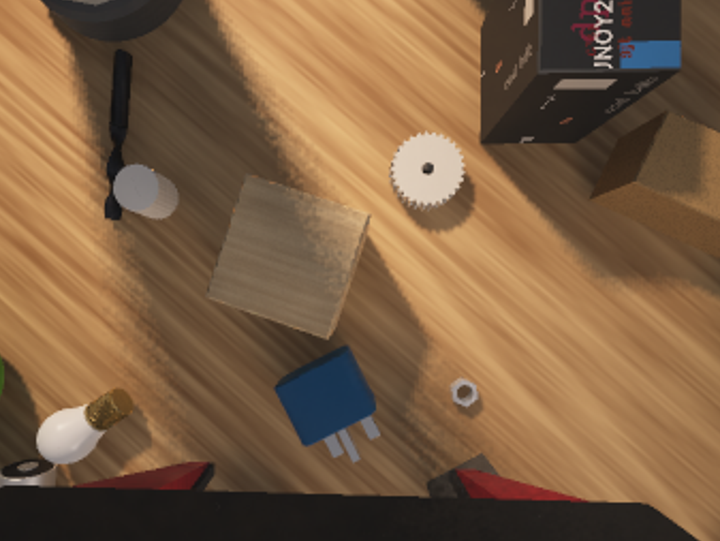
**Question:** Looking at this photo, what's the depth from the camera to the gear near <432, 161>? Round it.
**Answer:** Around 9 inches.

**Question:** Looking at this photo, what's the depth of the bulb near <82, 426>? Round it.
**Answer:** Around 8 inches.

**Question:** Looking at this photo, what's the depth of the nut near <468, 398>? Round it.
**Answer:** Around 9 inches.

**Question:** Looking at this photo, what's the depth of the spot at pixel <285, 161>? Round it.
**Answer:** Around 9 inches.

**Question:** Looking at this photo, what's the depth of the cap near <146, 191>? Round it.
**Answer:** Around 8 inches.

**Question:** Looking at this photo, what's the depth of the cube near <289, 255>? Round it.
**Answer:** Around 7 inches.

